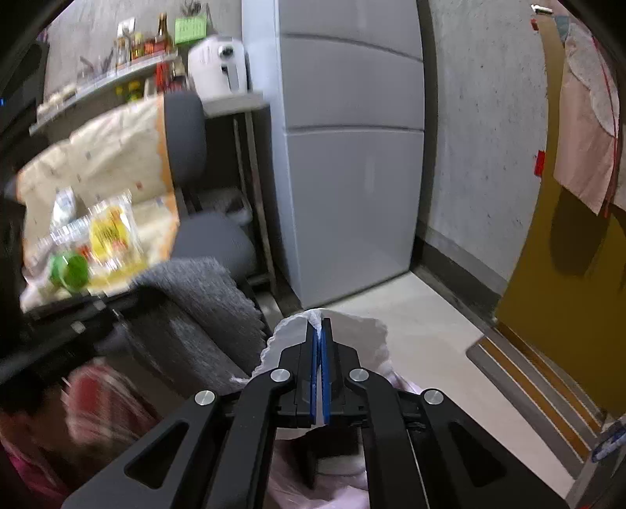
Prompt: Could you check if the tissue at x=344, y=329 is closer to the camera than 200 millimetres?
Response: Yes.

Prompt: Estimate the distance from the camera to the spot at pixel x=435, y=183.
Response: Approx. 824 millimetres.

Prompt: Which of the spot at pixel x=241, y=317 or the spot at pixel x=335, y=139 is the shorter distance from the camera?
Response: The spot at pixel x=241, y=317.

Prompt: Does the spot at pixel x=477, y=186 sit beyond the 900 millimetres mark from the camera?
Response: No.

